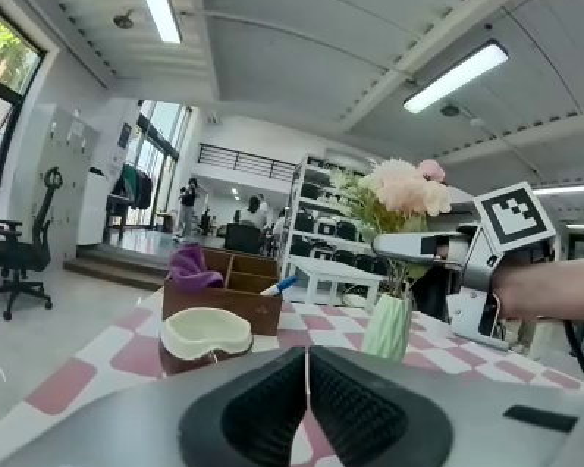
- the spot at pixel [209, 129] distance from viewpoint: 195.5 inches
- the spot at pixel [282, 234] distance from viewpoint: 122.1 inches
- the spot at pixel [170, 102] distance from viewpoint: 114.6 inches
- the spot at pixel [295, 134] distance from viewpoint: 214.1 inches
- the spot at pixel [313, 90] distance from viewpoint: 105.3 inches
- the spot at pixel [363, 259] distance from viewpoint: 121.3 inches
